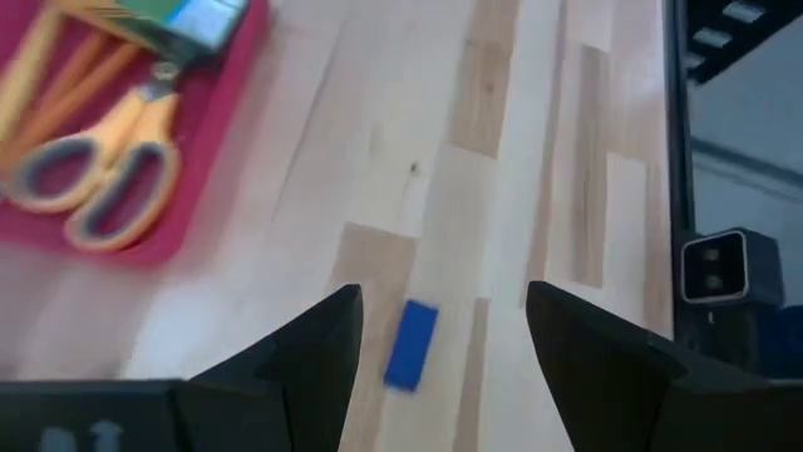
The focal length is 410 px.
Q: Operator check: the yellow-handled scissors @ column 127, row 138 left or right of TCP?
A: left
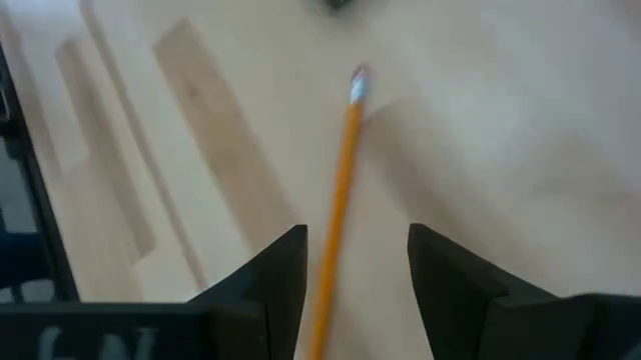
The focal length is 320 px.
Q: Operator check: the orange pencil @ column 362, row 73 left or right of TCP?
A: right
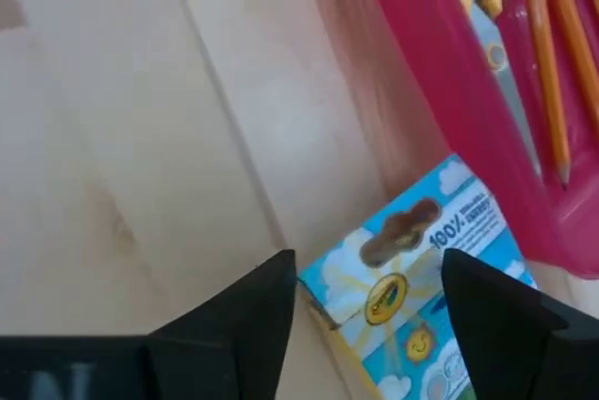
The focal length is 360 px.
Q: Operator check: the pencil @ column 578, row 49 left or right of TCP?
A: right
